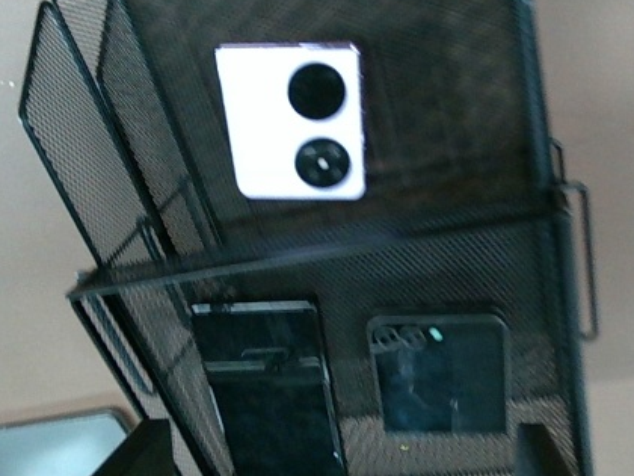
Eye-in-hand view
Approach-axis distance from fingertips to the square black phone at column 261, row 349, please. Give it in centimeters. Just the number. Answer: 15.7
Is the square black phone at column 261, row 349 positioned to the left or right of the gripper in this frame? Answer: left
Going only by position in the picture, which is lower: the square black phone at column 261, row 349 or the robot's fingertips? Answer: the robot's fingertips
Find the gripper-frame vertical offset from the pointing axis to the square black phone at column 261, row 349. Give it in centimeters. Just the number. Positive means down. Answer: 2.8
